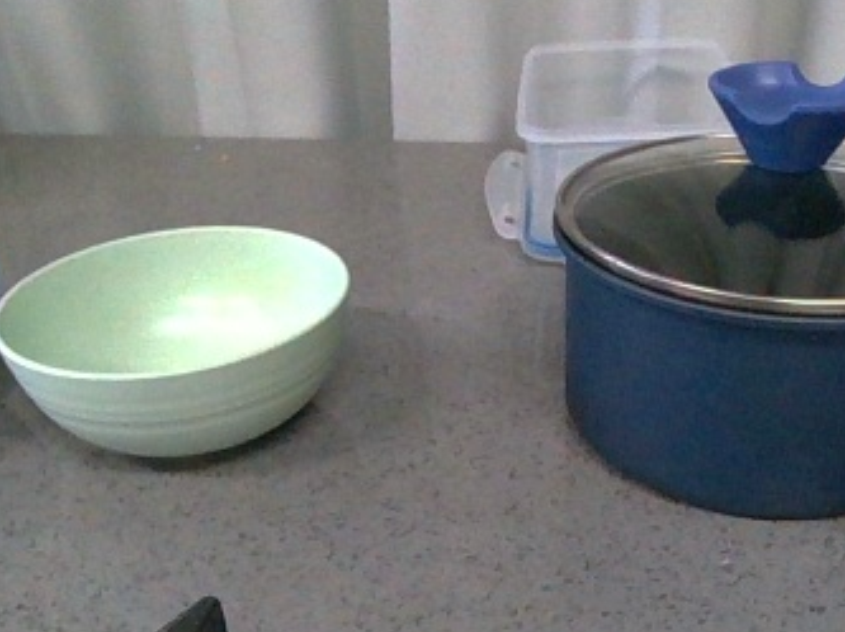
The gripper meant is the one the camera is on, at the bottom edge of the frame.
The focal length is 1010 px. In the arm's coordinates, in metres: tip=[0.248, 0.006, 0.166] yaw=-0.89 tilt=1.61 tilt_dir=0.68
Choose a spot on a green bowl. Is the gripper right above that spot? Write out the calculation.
Green bowl: at (183, 338)
Where the gripper would land: below the picture
Offset right in the picture ≈ -0.171 m
Offset up in the picture ≈ 0.324 m
Picture right, in the arm's axes = (cos(yaw), sin(yaw)) = (cos(-0.89), sin(-0.89)) = (0.629, -0.777)
Picture up, in the arm's axes = (-sin(yaw), cos(yaw)) = (0.777, 0.629)
Move = offset right * picture right + offset up * picture up = -0.171 * (0.629, -0.777) + 0.324 * (0.777, 0.629) = (0.144, 0.337) m
Goal = tip + move = (0.248, 0.006) + (0.144, 0.337) = (0.392, 0.343) m
Length of the move = sqrt(0.144^2 + 0.337^2) = 0.366 m
Lined up (within 0.02 m)? 0.366 >= 0.02, so no
